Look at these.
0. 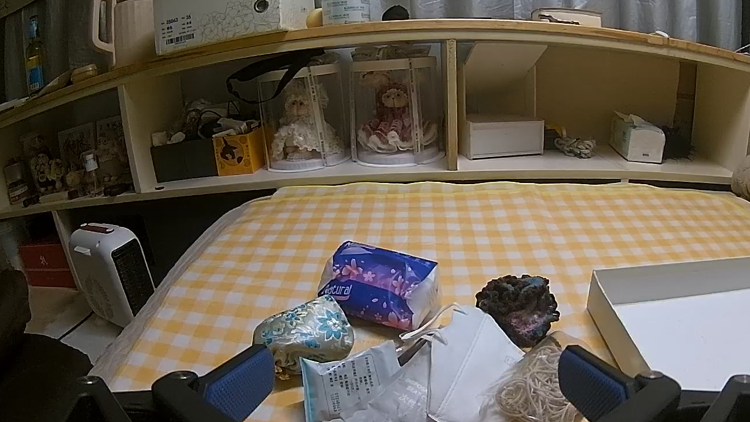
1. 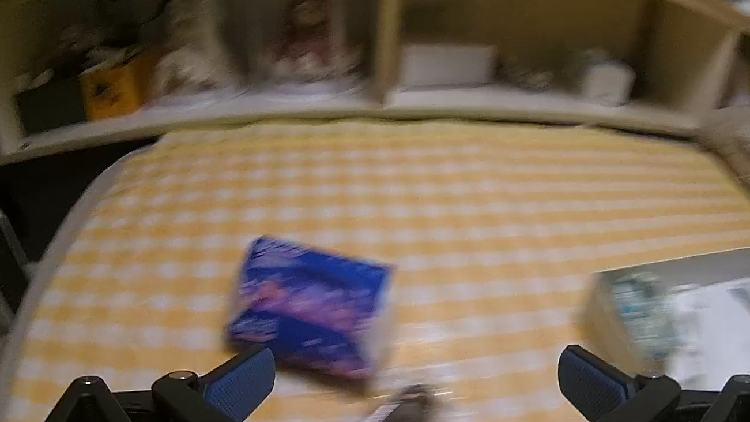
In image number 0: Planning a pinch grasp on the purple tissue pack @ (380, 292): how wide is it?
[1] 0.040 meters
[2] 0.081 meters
[2]
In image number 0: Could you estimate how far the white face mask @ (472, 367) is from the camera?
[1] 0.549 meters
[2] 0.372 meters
[2]
